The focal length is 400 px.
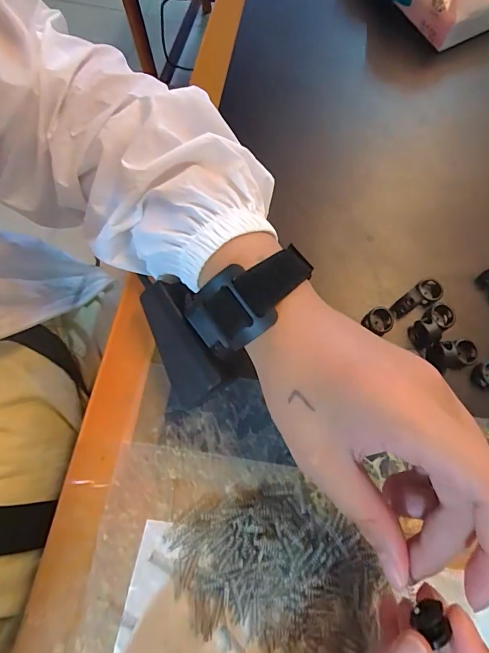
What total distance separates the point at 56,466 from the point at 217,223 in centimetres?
25.4

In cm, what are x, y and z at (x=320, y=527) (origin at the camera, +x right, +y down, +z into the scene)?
(4.4, 10.4, 23.9)

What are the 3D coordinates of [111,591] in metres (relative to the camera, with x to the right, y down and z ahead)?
(-0.063, 0.127, 0.241)

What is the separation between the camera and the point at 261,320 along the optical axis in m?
0.195

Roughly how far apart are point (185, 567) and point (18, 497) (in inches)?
6.45

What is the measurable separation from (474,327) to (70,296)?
1.190ft

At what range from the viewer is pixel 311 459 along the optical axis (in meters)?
0.184

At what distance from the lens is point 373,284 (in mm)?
268

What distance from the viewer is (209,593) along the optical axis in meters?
0.237

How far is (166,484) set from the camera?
25.0 centimetres

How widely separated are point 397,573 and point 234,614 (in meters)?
0.094

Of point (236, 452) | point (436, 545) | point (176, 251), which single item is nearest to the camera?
point (436, 545)

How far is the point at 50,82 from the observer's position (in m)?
0.227

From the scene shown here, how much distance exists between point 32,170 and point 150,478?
0.200m

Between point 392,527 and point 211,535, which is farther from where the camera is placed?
point 211,535

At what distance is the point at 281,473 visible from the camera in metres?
0.248

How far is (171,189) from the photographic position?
8.45 inches

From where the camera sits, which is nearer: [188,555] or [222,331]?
[222,331]

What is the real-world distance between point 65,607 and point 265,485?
0.109 meters

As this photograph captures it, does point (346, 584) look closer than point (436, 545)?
No

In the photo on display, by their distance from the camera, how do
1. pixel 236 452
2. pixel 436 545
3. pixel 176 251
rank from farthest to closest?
pixel 236 452
pixel 176 251
pixel 436 545

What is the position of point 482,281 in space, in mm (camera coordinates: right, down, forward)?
(169, -33, 264)

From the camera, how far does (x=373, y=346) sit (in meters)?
0.182
